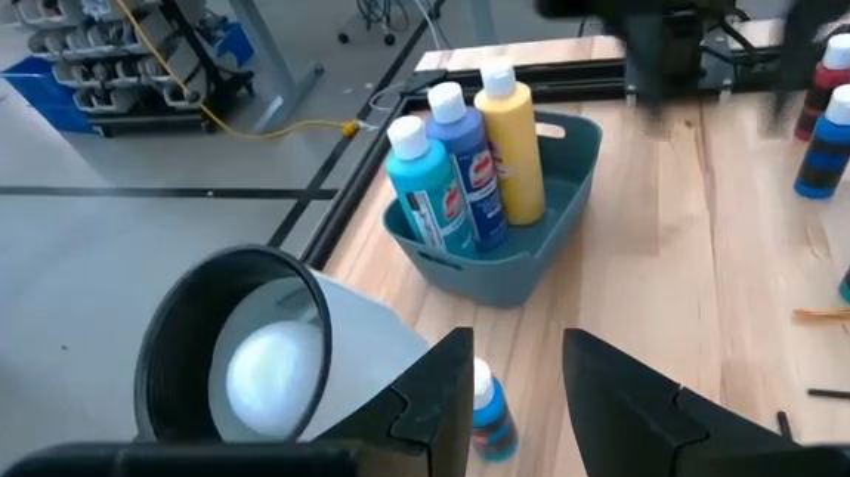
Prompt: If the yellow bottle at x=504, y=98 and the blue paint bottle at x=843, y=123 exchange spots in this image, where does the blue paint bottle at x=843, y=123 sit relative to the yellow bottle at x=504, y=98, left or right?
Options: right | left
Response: left

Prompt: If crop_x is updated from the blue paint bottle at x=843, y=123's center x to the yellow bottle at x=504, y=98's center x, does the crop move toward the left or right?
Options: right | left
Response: left

